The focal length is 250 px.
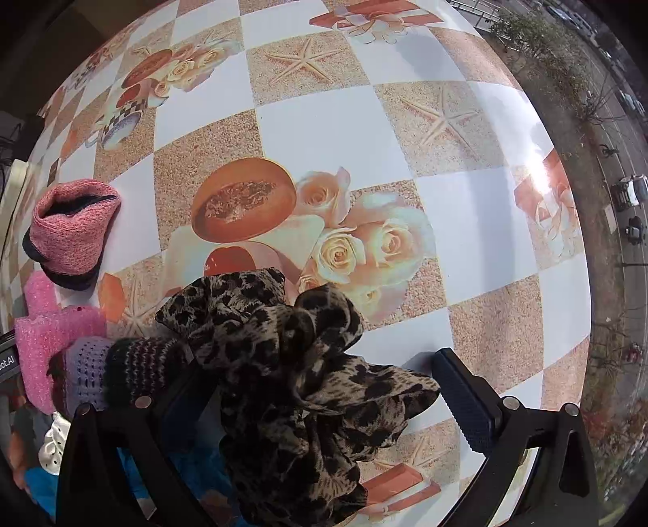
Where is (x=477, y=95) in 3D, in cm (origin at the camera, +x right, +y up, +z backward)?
(9.6, 11.6, -10.5)

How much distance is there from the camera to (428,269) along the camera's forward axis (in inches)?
4.46

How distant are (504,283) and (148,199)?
0.683 feet

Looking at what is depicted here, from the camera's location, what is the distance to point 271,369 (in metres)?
0.077

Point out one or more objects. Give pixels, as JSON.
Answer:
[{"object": "pink sponge", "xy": [49, 345]}, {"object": "leopard-print scrunchie", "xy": [300, 365]}, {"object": "blue cloth", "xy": [195, 478]}]

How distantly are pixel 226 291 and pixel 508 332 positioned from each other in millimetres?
149

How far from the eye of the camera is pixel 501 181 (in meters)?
0.109

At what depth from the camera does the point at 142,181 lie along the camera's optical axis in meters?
0.114

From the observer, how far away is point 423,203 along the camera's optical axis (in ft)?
0.367

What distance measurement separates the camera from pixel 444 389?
0.319ft

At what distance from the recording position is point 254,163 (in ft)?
0.371

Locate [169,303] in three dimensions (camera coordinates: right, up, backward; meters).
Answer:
(-0.077, -0.013, -0.105)

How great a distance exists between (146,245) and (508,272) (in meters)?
0.204

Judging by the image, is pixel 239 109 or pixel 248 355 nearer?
pixel 248 355

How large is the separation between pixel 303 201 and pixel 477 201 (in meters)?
0.091

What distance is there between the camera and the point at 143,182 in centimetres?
11.4

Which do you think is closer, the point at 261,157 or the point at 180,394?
the point at 180,394
